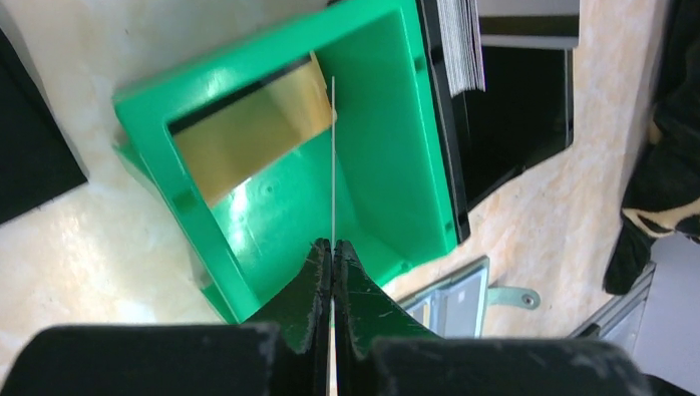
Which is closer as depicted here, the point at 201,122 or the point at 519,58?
the point at 201,122

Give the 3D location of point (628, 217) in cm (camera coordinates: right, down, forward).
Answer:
(38.6, 2.6, 61.2)

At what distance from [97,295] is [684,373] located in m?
1.004

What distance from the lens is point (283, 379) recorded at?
40 mm

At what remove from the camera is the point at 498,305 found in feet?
1.533

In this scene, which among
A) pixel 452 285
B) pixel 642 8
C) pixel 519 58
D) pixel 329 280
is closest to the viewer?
pixel 329 280

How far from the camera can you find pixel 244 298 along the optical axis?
0.162 meters

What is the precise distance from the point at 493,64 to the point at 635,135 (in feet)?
1.272

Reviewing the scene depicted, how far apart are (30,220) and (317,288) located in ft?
0.493

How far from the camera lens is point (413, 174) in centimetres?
21.7

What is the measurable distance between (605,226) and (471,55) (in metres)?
0.481

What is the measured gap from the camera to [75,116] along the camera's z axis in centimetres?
17.7

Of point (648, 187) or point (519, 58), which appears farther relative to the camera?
point (648, 187)

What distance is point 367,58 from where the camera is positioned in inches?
7.66

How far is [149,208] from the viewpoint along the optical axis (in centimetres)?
20.8

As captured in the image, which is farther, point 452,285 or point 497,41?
point 452,285

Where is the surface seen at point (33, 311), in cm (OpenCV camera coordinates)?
(-14.3, 5.1, 18.8)

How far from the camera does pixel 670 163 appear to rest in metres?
0.553

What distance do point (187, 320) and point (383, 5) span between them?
19.1cm

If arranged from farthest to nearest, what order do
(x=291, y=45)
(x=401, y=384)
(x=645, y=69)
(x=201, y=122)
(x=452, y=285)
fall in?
(x=645, y=69) → (x=452, y=285) → (x=201, y=122) → (x=291, y=45) → (x=401, y=384)

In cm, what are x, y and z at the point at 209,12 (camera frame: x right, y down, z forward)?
(-6.6, -8.7, 19.8)

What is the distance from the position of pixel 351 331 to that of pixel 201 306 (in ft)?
0.625

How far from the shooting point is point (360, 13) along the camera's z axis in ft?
0.517
